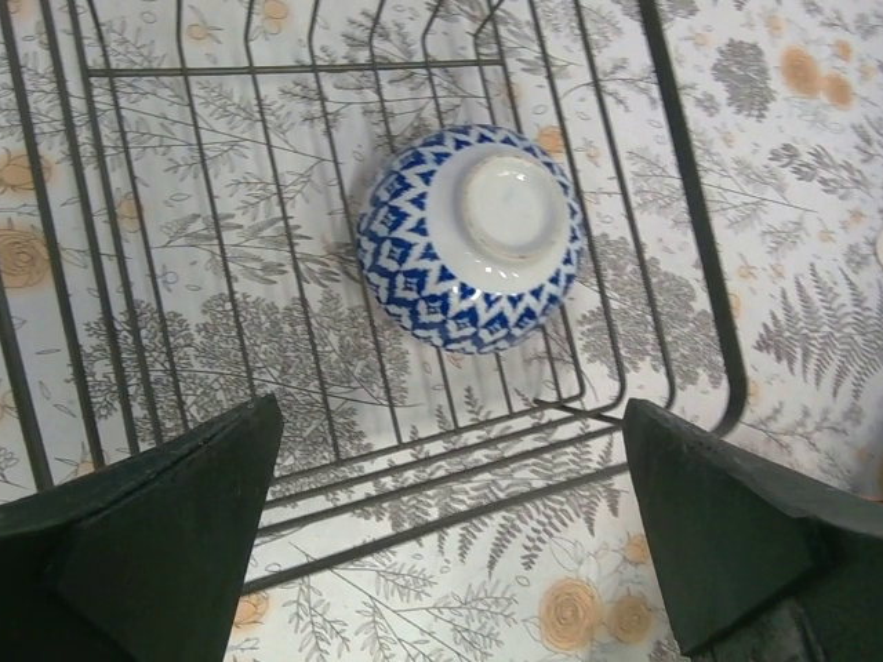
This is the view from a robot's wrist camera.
Prompt: Please indicate whether the robot's gripper is to the left or right of the dish rack seen at (206, 117) in the image.
(A) right (B) left
Response: A

Prompt: Which horizontal direction does the patterned bowl seen at (471, 224) take toward the dish rack seen at (206, 117) in this image, right or left?
(A) right (B) left
Response: B

Prompt: Which way, up or down in the image, would the patterned bowl seen at (471, 224) have to slide to end up at the dish rack seen at (206, 117)?
(A) down (B) up
Response: B

